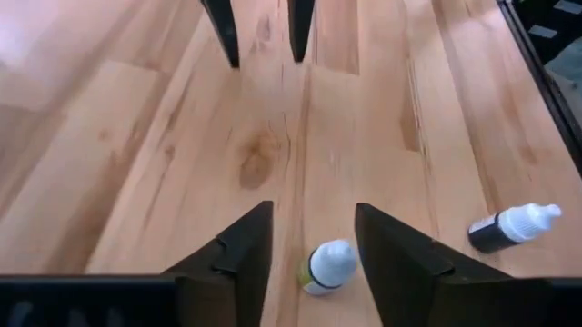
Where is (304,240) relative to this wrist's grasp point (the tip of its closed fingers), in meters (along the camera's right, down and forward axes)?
(-0.004, 0.022, 0.052)

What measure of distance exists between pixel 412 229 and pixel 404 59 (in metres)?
0.23

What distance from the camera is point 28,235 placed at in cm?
13.3

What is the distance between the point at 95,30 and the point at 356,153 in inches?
7.90

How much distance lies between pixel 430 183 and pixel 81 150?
0.707ft

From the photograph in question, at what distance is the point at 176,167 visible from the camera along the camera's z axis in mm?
166

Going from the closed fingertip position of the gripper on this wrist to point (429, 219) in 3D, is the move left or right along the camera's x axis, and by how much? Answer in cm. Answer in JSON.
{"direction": "right", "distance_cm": 7.7}

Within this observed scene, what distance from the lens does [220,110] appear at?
0.19m

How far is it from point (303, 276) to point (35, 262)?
121 millimetres

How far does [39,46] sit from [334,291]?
23.4 cm

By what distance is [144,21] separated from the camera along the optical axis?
8.61 inches

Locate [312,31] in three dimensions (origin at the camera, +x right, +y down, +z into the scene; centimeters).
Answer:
(1.7, -12.0, 26.1)

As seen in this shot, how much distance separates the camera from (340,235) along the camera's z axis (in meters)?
0.17

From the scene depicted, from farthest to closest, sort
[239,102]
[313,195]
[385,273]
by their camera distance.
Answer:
[239,102] > [313,195] > [385,273]

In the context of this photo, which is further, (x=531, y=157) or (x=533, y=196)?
(x=531, y=157)

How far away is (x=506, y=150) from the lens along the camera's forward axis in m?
0.24

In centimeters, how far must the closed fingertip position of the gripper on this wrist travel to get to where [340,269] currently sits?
2.5

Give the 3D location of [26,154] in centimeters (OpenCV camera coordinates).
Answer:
(-13.8, -0.6, 15.1)

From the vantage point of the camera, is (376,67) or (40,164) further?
(376,67)

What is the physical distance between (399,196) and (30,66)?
0.24 metres

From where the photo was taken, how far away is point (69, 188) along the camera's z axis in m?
0.15

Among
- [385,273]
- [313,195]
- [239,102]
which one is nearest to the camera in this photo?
[385,273]

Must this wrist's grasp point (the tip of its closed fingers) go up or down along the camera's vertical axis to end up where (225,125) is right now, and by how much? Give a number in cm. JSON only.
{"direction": "up", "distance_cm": 4.5}

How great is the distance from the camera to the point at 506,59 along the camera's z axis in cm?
31.7

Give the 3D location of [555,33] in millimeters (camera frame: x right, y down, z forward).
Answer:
(447, -227, 499)

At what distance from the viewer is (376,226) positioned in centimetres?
8.6

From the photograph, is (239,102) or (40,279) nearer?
(40,279)
